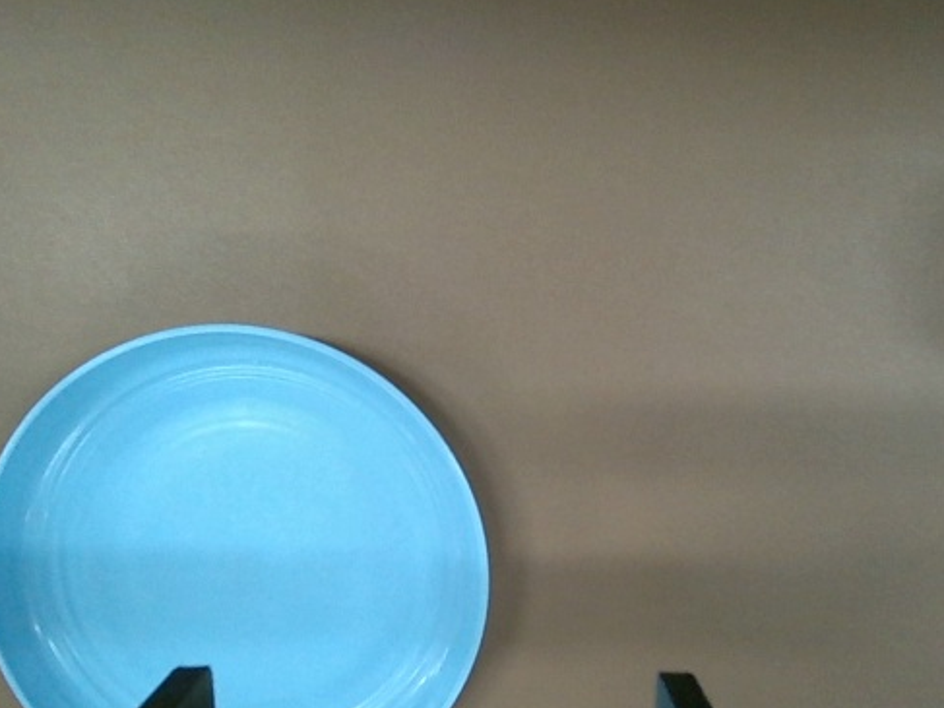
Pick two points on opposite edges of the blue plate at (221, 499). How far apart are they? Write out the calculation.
Physical size ≈ 19.9 cm
Opposite edges: (1, 459), (467, 670)
Size in pixels = √((467 − 1)² + (670 − 459)²) = 512 px
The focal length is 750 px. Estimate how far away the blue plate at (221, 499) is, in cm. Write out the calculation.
Depth = focal length × physical size / size in pixels = 750 × 19.9 / 512 = 29.2 cm
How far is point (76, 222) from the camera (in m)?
0.298
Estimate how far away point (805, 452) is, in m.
0.317
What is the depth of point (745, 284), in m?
0.308
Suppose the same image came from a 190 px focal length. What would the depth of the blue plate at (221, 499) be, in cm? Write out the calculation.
Depth = focal length × physical size / size in pixels = 190 × 19.9 / 512 = 7.4 cm
